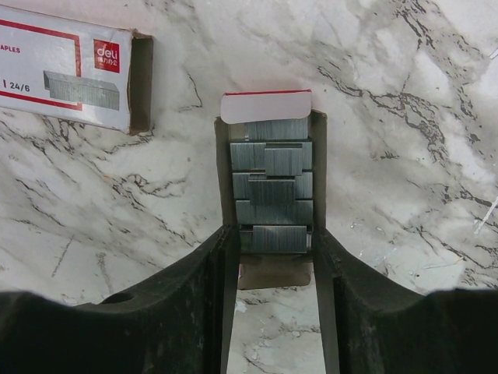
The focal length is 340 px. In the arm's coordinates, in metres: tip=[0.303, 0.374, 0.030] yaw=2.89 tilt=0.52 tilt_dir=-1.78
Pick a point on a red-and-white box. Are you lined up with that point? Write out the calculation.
Red-and-white box: pixel (47, 65)
Where the gripper would land: (275, 228)
Gap right in the image ≈ -0.081 m
Gap up in the image ≈ 0.070 m
Image right, in the arm's axes = (cos(yaw), sin(yaw)) = (cos(2.89), sin(2.89)) = (-0.969, 0.249)
Image up, in the arm's axes = (-sin(yaw), cos(yaw)) = (-0.249, -0.969)
Move = gap right × image right + gap up × image up = -0.081 × (-0.969, 0.249) + 0.070 × (-0.249, -0.969) = (0.061, -0.088) m
Target = tip + move = (0.303, 0.374) + (0.061, -0.088) = (0.364, 0.286) m
Length of the move = √(0.061² + (-0.088)²) = 0.107 m
Lined up (within 0.02 m)? 0.107 ≥ 0.02, so no
